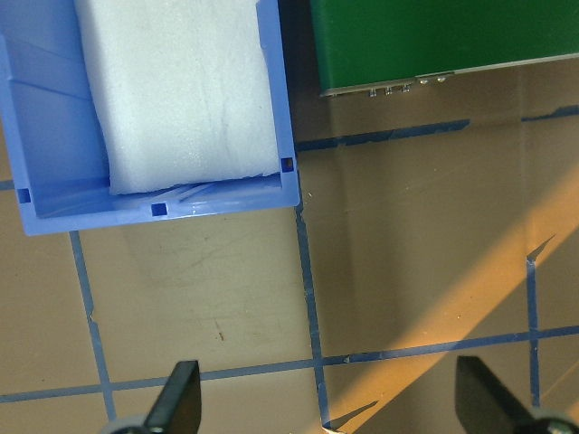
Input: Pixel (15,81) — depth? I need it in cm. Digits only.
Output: 29.2
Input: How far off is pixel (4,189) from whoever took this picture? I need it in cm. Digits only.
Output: 42.8
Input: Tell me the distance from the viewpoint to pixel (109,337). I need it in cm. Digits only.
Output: 45.4
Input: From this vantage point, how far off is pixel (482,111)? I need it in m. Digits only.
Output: 0.419
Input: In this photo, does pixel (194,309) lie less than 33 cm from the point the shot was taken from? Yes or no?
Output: no
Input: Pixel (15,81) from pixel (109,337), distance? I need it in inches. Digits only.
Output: 10.9
